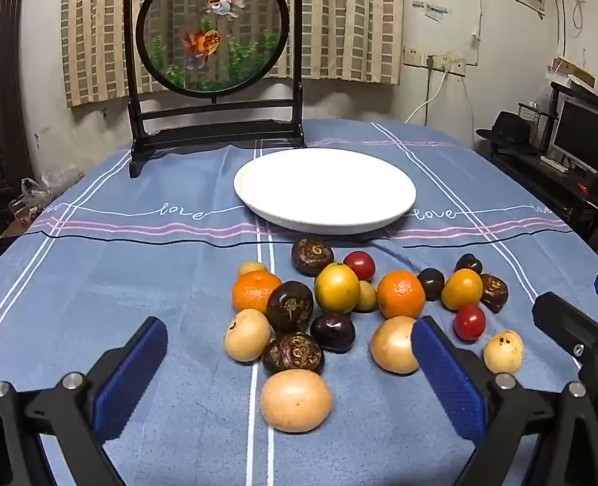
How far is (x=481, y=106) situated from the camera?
1.191 m

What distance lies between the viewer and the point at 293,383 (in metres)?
0.172

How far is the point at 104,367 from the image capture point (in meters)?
0.067

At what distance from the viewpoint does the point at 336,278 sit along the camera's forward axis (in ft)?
0.771

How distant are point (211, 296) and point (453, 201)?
14.71 inches

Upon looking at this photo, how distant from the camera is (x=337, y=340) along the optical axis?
0.218 meters

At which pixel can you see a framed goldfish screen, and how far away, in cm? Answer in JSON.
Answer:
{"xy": [213, 28], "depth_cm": 44.8}

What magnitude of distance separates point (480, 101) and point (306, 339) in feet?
5.059

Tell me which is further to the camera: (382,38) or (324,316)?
(382,38)

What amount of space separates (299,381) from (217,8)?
0.607m

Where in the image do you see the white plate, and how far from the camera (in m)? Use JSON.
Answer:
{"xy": [324, 188], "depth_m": 0.448}

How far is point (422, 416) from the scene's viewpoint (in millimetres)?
174

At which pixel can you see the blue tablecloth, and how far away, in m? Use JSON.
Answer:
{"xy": [93, 312], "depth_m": 0.234}

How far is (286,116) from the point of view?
1.191 metres

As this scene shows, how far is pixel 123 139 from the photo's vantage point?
45.09 inches

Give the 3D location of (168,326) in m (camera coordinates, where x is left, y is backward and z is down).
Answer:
(0.112, -0.235, 0.073)

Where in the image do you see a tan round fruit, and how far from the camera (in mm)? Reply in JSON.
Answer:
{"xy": [296, 400], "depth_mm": 164}

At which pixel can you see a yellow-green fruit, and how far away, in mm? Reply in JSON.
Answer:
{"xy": [336, 286], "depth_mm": 232}

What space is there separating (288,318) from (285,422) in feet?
0.265

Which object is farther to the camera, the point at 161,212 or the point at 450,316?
the point at 161,212

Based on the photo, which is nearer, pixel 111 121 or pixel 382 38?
pixel 382 38

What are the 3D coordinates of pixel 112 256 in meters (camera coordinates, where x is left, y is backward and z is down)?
(0.218, -0.301, 0.018)
